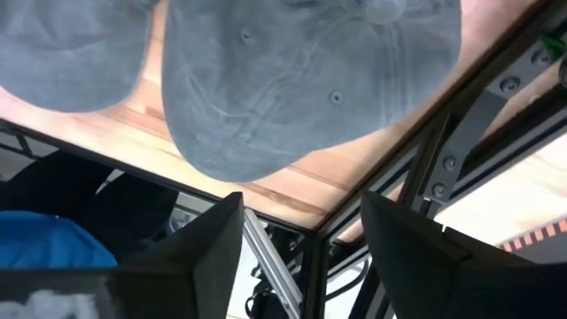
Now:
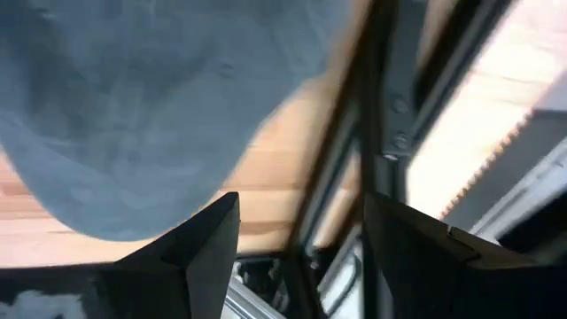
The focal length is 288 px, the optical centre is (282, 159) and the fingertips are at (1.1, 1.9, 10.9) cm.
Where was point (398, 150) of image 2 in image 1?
[434, 196]
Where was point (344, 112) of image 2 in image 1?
[407, 149]
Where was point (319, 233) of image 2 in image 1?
[345, 230]
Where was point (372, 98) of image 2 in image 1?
[434, 148]
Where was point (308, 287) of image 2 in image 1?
[321, 267]
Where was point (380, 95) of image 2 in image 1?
[440, 151]
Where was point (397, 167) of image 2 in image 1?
[428, 208]
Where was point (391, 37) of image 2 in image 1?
[468, 112]
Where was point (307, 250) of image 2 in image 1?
[331, 239]
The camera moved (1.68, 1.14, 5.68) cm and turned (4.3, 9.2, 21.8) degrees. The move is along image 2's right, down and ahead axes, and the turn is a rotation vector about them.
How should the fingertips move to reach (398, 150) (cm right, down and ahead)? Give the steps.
Match in image 1: (434, 196)
Lens distortion: small
Corrected for the turn = (434, 196) rotated by (-4.3, -9.2, -21.8) degrees = (387, 167)
Disparity in y = 167 − 150 = 17 px
Pixels from centre = 167 − 159 = 8 px
Depth = (focal length × move down − pixels from centre × move ahead) / disparity = (288 × 1.14 − 8 × 5.68) / 17 = (328.32 − 45.44) / 17 = 282.88 / 17 = 16.6 cm
Right of the camera = (x − centre x) × depth / focal length = (398 − 282) × 16.6 / 288 = 6.7 cm
Down from the camera = (y − centre y) × depth / focal length = (150 − 159) × 16.6 / 288 = -0.5 cm
From the fingertips = (right, down, depth) − fingertips = (6.7, -0.5, 16.6) − (1.1, 1.9, 10.9) = (5.6, -2.4, 5.7) cm
Is that point where the fingertips would close? no
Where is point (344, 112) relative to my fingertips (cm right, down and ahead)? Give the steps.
Match in image 1: (407, 149)
Lens distortion: small
Corrected for the turn = (407, 149) rotated by (-4.3, -9.2, -21.8) degrees = (348, 135)
Disparity in y = 135 − 112 = 23 px
Pixels from centre = 135 − 159 = -24 px
Depth = (focal length × move down − pixels from centre × move ahead) / disparity = (288 × 1.14 − (-24) × 5.68) / 23 = (328.32 − (-136.32)) / 23 = 464.64 / 23 = 20.2 cm
Right of the camera = (x − centre x) × depth / focal length = (344 − 282) × 20.2 / 288 = 4.3 cm
Down from the camera = (y − centre y) × depth / focal length = (112 − 159) × 20.2 / 288 = -3.3 cm
From the fingertips = (right, down, depth) − fingertips = (4.3, -3.3, 20.2) − (1.1, 1.9, 10.9) = (3.2, -5.2, 9.3) cm
Is that point where the fingertips would close? no
